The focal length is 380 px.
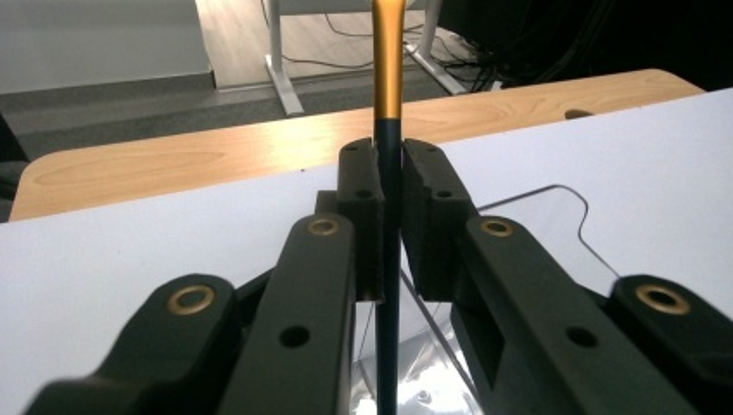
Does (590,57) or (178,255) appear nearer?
(178,255)

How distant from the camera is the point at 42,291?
0.667 feet

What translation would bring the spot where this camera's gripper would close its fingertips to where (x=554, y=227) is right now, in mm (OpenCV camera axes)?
(75, 13, 52)

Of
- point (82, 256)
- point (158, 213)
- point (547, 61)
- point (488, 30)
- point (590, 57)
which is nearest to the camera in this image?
point (82, 256)

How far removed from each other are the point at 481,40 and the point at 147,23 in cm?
142.9

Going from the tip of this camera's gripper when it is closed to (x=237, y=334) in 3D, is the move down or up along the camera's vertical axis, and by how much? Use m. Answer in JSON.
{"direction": "down", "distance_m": 0.027}

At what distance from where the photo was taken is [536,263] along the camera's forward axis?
0.224 feet

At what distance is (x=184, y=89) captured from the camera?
1.527 meters

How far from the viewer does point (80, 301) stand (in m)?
0.202

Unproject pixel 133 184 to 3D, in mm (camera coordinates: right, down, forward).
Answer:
(-186, -19, 299)

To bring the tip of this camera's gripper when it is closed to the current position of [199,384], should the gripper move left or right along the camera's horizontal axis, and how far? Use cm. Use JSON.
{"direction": "left", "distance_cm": 2.8}

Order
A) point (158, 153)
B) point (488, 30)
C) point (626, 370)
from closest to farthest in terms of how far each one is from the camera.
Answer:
point (626, 370) → point (158, 153) → point (488, 30)

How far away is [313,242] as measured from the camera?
7.4 cm

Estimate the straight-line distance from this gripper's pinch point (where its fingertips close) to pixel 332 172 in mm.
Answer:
196

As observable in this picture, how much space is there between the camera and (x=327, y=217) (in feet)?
0.270

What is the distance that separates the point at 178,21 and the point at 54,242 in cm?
141.8

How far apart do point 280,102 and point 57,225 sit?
4.645ft

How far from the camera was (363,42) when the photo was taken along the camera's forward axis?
6.690ft

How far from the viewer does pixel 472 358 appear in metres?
0.077

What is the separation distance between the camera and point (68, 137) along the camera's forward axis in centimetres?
127.5

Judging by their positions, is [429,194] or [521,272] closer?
[521,272]

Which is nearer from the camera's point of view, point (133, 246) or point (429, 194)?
point (429, 194)

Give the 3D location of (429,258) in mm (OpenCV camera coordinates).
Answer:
(15, 12, 88)

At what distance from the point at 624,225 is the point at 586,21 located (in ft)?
4.191

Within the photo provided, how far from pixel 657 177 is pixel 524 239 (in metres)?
0.356

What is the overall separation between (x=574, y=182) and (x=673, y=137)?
0.544ft

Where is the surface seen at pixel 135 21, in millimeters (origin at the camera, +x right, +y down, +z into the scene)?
(-808, -652, 1302)
